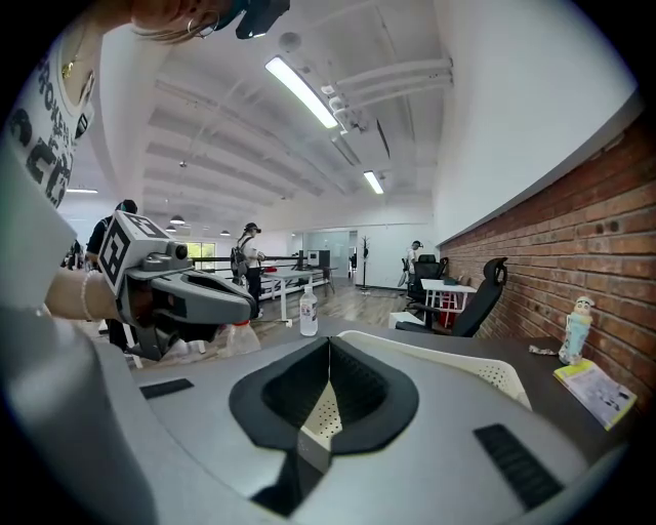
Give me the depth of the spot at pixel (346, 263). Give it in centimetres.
~550.4 cm
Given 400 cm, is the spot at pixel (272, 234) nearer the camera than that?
nope
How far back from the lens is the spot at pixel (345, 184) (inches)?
~190.1 in
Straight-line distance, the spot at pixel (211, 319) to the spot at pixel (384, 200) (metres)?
~5.458 m
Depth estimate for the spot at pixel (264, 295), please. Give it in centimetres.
~356.1 cm
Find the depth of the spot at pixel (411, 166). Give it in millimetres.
~3032 mm
